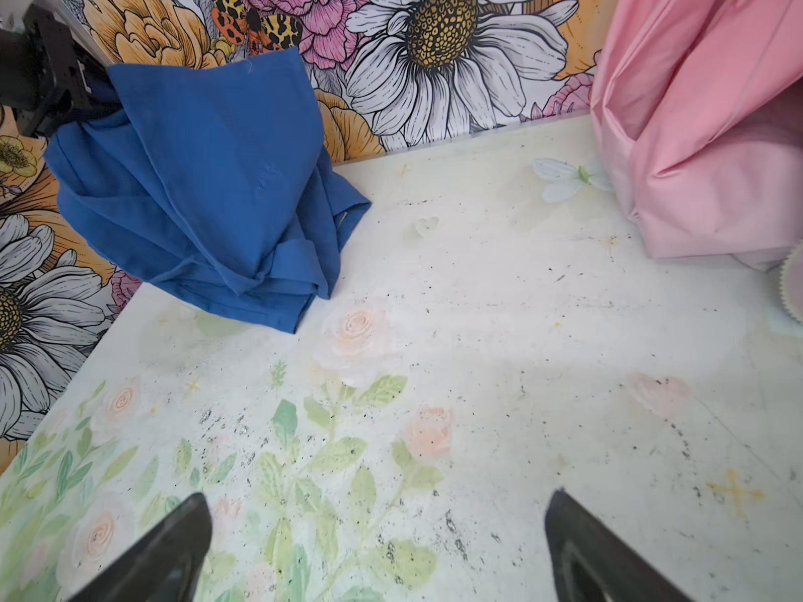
- The gripper tips — how far from the pink garment at (706,95)? Reply in plain English.
- The fingertips are 31.5cm from the pink garment at (706,95).
- If the gripper moves 18cm in the direction it points, is it still short of the blue cloth at (203,194), or not?
- Yes.
- How far does the blue cloth at (203,194) sit to either side of the jaws? Reply in plain English.
- 19.2cm to the left or so.
- wrist cam: the blue cloth at (203,194) above or below the jaws' center line, how far
Reply in plain English.
- Jog 3.1cm up.
